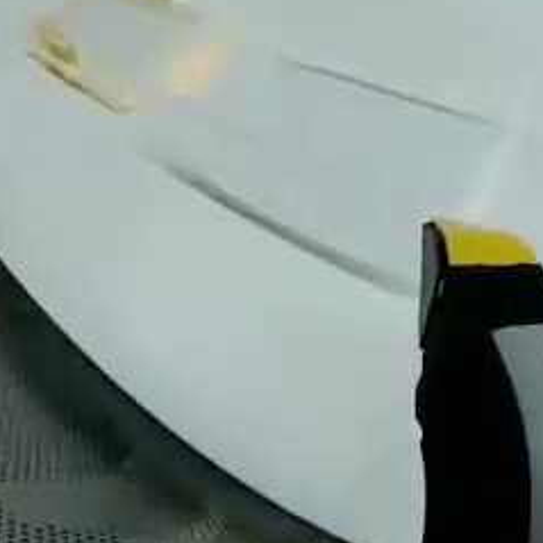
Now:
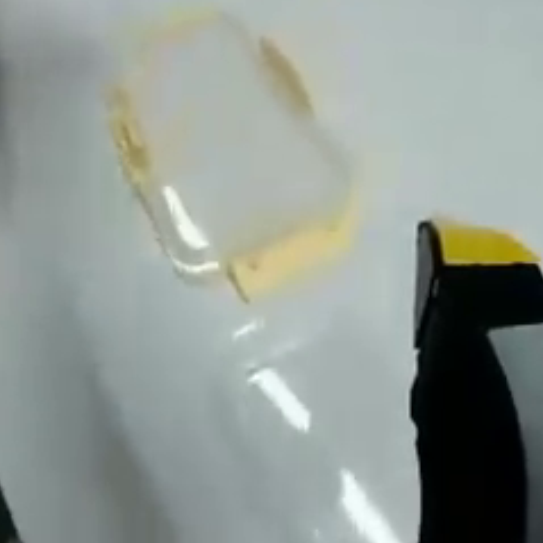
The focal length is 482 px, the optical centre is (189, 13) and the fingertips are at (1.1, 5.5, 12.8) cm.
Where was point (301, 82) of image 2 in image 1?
out of view
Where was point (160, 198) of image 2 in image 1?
[90, 80]
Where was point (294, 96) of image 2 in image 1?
out of view
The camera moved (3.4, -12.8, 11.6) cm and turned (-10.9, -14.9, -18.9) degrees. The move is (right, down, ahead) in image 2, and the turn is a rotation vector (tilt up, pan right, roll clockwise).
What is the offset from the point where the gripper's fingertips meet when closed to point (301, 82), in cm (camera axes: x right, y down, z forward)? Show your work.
Same point in image 1: out of view, so can't triangulate
Estimated depth ≈ 27.9 cm
Right of the camera ≈ 6.6 cm
Down from the camera ≈ 4.1 cm
From the fingertips = (right, down, depth) - fingertips = (6.6, 4.1, 27.9) - (1.1, 5.5, 12.8) = (5.5, -1.4, 15.1) cm
Is that point where the fingertips would close? no
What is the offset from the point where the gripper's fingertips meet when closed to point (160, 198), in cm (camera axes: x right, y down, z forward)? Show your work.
Same point in image 1: (90, 80)
Lens distortion: small
Without the rotation = (90, 80) rotated by (10.9, 14.9, 18.9) degrees = (214, -26)
Disparity in y = -26 - 198 = -224 px
Pixels from centre = -26 - 13 = -39 px
Depth = (focal length × move down - pixels from centre × move ahead) / disparity = (482 × (-12.8) - (-39) × 11.6) / (-224) = (-6169.6 - (-452.4)) / (-224) = -5717.2 / (-224) = 25.5 cm
Right of the camera ≈ -1.7 cm
Down from the camera ≈ 10.4 cm
From the fingertips = (right, down, depth) - fingertips = (-1.7, 10.4, 25.5) - (1.1, 5.5, 12.8) = (-2.8, 4.9, 12.7) cm
Is that point where the fingertips would close? no
